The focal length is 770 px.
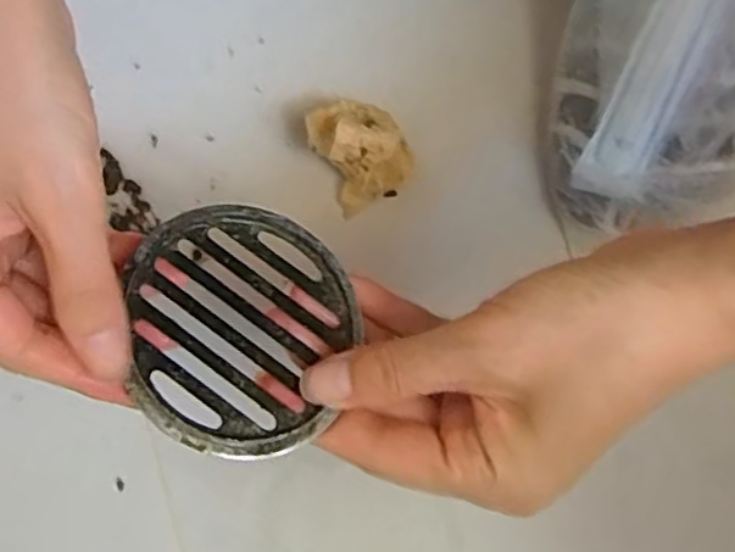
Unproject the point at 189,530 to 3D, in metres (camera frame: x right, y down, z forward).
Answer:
(-0.076, 0.106, 0.321)

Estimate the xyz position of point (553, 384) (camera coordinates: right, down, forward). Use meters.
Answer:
(0.047, 0.028, 0.218)

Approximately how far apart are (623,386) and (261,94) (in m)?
0.224

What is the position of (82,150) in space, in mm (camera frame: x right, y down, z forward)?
(-73, -32, 186)

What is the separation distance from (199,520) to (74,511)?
0.053 m

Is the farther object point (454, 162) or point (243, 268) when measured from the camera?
point (454, 162)

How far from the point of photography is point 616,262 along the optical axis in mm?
226

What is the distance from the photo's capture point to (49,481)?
1.039ft

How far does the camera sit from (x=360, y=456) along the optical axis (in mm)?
238

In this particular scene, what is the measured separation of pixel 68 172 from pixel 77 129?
1.1 centimetres

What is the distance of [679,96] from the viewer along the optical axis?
0.356m

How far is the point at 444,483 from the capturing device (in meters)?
0.231

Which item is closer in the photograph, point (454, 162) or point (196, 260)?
point (196, 260)

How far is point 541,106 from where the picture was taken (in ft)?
1.269

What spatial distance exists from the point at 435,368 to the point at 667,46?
0.674 feet

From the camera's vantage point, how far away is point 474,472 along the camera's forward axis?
0.752ft

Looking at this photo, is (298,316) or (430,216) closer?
(298,316)

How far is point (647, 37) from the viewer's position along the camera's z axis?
1.147ft

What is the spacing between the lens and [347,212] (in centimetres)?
36.1

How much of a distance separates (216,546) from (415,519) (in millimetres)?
83
